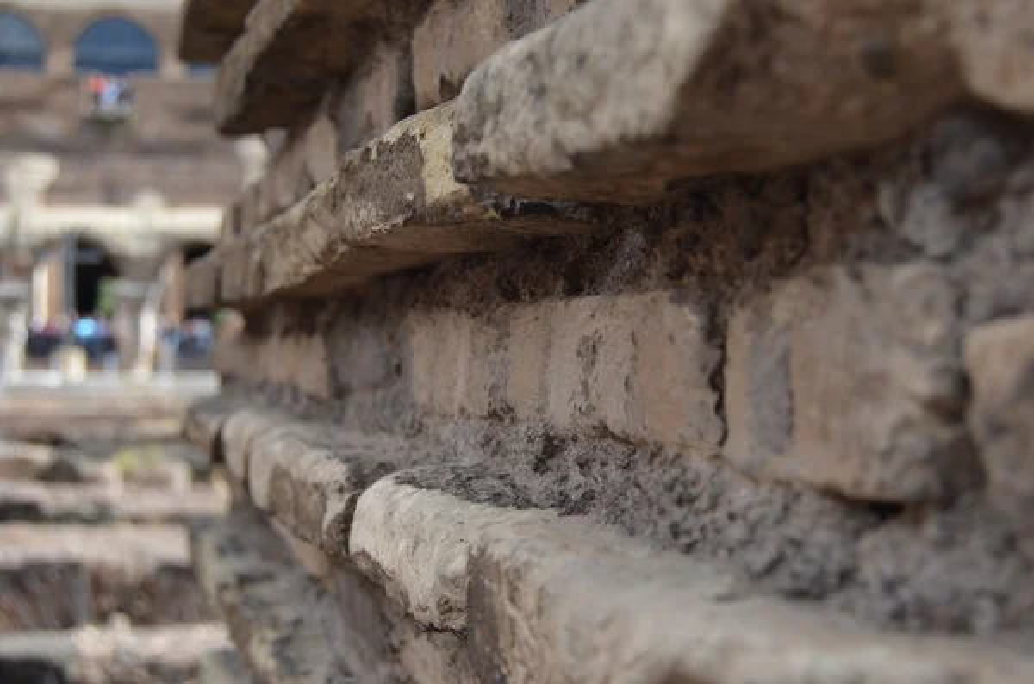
> distance the tan brick near column 852, row 385 and the stone block near column 383, row 219
Roughly is fine.
It's about 44 cm.
> which is nearer, the stone block near column 383, row 219 or the tan brick near column 852, row 385
The tan brick sits closer.
